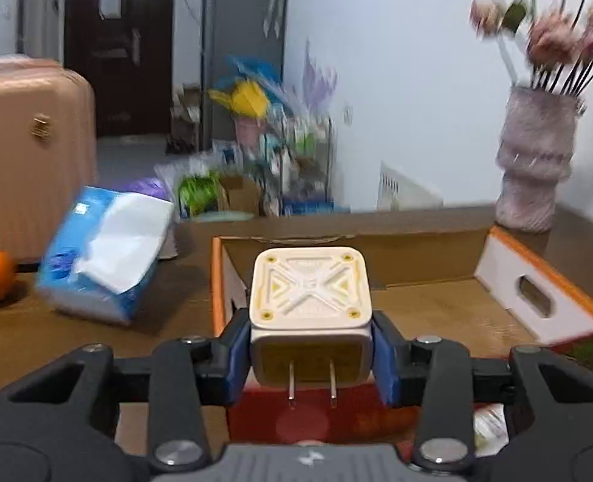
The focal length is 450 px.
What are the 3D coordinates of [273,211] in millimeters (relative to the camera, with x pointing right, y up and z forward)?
(-117, 149, 2279)

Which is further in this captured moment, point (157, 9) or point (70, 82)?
point (157, 9)

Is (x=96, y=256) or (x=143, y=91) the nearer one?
(x=96, y=256)

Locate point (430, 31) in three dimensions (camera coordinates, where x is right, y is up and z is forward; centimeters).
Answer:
(42.4, 66.0, 129.1)

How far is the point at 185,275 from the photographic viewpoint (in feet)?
1.74

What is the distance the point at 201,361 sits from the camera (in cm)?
10.6

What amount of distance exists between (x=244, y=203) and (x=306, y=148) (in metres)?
0.52

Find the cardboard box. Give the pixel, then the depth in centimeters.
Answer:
(546,289), 41.1 centimeters

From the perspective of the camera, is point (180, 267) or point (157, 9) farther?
point (157, 9)

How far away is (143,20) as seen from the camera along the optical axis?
402.2cm

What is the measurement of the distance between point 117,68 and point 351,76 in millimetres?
3216

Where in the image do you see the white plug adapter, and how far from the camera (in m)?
[309,313], 0.130 m

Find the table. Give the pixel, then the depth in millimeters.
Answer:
(11, 349), 367 millimeters

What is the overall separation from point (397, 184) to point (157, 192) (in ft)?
3.69

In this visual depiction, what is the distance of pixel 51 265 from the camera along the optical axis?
402 millimetres

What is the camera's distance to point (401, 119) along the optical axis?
1530mm

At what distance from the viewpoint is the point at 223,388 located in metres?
0.10

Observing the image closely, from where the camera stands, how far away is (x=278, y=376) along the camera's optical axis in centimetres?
13.5

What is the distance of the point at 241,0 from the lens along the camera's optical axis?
8.835 ft

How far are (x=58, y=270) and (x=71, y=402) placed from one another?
0.38 metres
